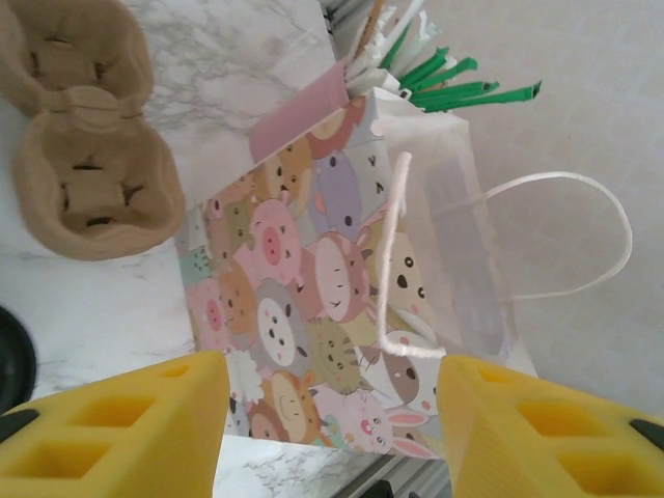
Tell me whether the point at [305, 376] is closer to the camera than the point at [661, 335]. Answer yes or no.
Yes.
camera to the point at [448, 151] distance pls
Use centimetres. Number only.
27.9
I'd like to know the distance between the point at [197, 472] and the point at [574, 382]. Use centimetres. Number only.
63.0
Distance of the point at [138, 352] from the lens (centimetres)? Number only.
35.2
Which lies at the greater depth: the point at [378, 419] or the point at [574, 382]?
point at [574, 382]
